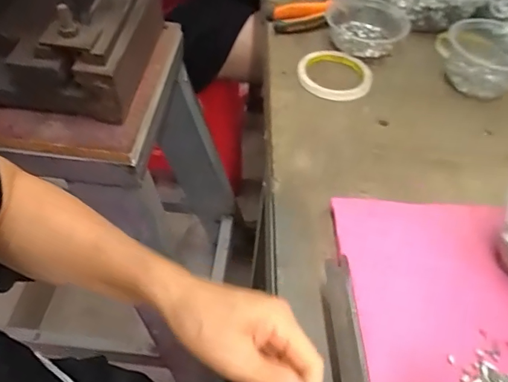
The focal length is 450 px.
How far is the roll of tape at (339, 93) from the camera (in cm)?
60.4
